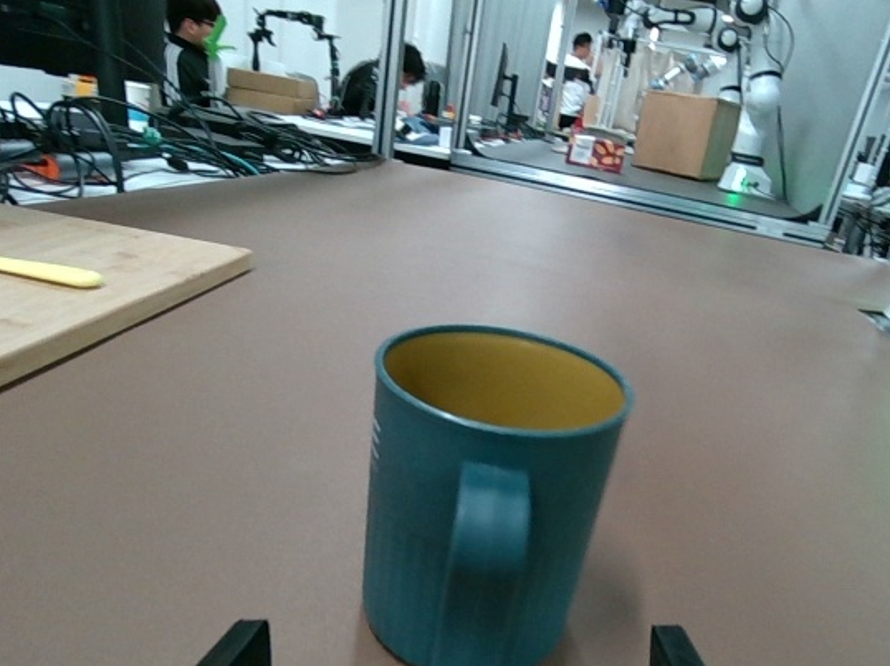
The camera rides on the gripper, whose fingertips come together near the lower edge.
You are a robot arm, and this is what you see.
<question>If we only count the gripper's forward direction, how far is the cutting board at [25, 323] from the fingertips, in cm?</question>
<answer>20 cm from the fingertips.</answer>
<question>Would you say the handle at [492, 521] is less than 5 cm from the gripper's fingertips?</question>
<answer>yes</answer>
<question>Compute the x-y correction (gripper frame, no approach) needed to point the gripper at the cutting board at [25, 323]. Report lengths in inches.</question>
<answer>Move 10 in left and 3 in up.</answer>
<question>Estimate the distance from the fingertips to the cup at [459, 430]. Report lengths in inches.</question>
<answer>I estimate 2 in.</answer>
